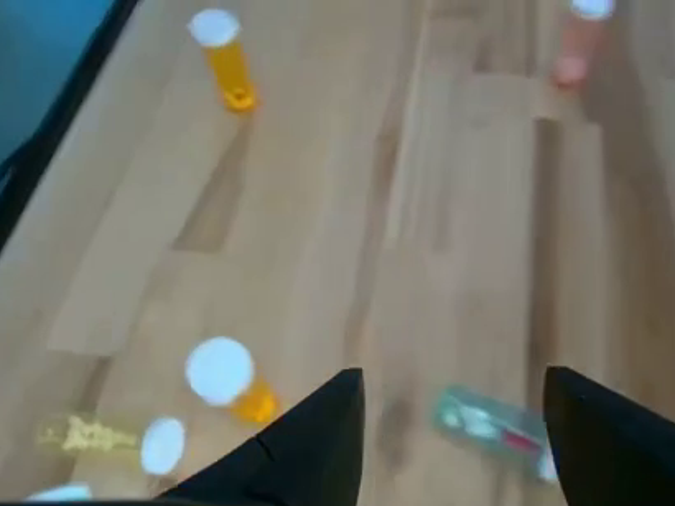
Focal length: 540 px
Query: If the yellow bottle at (x=213, y=23) gets towed away from the middle of the image, which side goes first, right or left?
Result: left
Query: Does reaching the pink bottle at (x=572, y=50) with the camera take a longer move than reaching the white cap at (x=221, y=365)?
Result: yes
Query: From the camera's angle, does the pink bottle at (x=572, y=50) head right if it's pushed at the yellow bottle at (x=213, y=23)?
Result: no
Query: Suppose you stand behind the camera facing the same way. Which shoulder, right or left, is the pink bottle at (x=572, y=50) closer to?
Result: right
